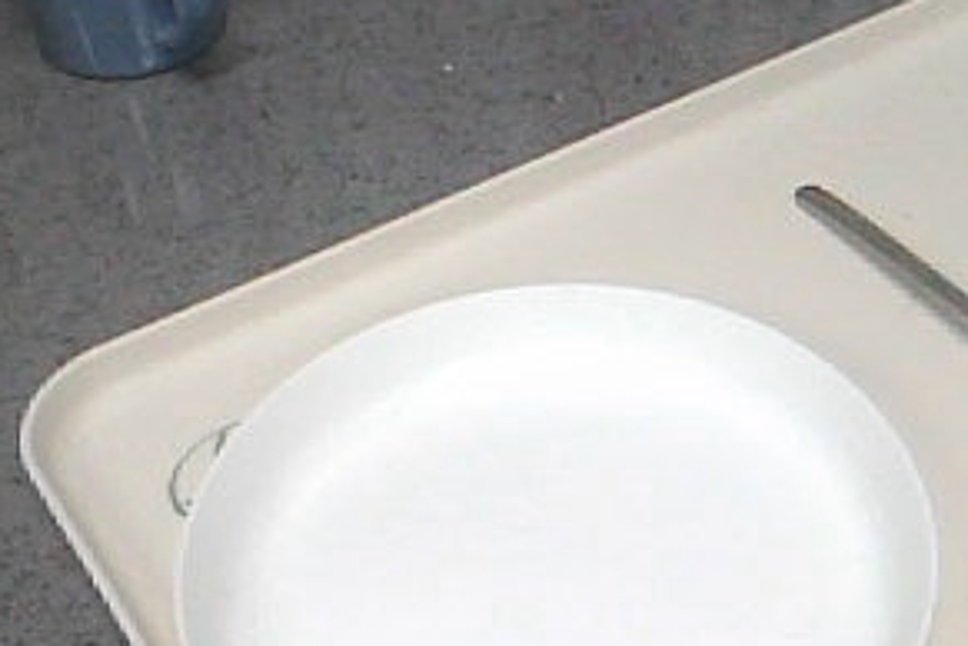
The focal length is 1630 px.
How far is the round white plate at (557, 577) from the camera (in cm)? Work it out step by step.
True span ≈ 18.0 cm
Edges: (181, 582), (933, 582)
Span in pixels = 933 - 181 = 752 px
Depth = focal length · true span / span in pixels = 1630 · 18.0 / 752 = 39.0 cm
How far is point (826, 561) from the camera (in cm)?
40.6
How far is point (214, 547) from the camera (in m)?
0.405
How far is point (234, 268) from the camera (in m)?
0.500
